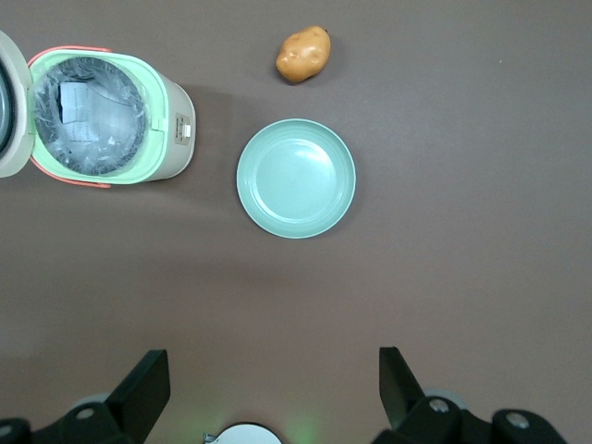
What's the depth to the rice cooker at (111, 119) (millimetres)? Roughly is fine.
~430 mm
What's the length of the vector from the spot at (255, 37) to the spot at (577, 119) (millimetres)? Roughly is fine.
~548 mm
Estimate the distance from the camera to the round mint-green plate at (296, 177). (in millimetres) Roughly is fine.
~610 mm
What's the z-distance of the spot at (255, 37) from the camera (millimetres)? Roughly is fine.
~581 mm
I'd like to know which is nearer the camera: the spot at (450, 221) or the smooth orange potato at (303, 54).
the smooth orange potato at (303, 54)
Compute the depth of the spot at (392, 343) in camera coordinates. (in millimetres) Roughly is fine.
~659 mm
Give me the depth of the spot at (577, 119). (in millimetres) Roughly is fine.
~584 mm
